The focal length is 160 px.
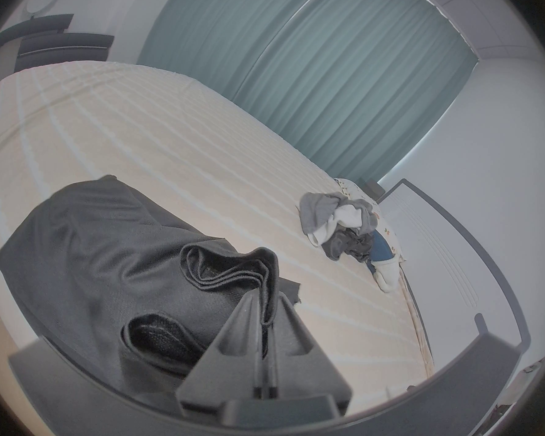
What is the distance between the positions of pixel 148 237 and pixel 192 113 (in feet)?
1.729

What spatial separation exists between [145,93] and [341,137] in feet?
5.095

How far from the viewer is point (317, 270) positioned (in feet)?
1.069

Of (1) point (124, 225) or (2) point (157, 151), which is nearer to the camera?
(1) point (124, 225)

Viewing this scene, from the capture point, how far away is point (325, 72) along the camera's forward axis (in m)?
1.078

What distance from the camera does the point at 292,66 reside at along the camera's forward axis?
1094mm

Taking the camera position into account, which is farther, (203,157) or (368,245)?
(368,245)

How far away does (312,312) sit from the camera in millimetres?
240

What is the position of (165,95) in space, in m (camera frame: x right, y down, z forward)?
(-0.408, -0.476, 0.438)

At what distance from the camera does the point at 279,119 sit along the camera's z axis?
4.551ft

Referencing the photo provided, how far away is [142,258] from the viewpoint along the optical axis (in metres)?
0.125

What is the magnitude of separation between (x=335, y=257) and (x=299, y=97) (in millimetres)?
1489

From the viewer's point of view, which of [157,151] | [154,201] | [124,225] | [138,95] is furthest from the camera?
[138,95]

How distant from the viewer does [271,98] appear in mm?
1286

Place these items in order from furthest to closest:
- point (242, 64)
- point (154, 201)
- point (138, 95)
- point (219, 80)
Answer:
1. point (219, 80)
2. point (242, 64)
3. point (138, 95)
4. point (154, 201)

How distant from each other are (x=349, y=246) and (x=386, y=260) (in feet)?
0.506

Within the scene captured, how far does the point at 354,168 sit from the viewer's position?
153.1 centimetres

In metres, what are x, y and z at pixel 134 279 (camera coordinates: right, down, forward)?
(-0.128, 0.059, 0.113)

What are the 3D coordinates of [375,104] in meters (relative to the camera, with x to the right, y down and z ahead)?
(0.972, -1.041, 1.133)

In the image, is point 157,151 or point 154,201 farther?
point 157,151

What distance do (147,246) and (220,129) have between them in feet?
1.687

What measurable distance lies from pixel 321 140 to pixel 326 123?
169 millimetres

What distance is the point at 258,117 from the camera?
140.1cm
